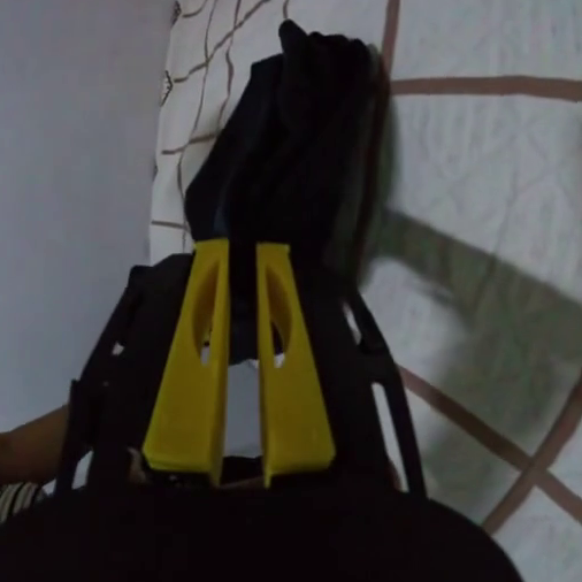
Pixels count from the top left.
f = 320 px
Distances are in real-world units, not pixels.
Distance of the spot at (x=403, y=142) relative to the spot at (x=190, y=150)? Round it. Don't use digits.
Sixty centimetres.
How far is the spot at (x=190, y=150) from where the picture was taken? Round it. Don't use digits.
Seventy centimetres.
Depth of the spot at (x=403, y=142) from the viewer? Round it. Don't use digits.
Twenty-four centimetres.
what is distance of the spot at (x=158, y=148) to the camera
Round it. Don't use digits.
Eighty-eight centimetres.
what is distance of the spot at (x=514, y=316) to the camera
Round it. Don't use digits.
Eighteen centimetres.
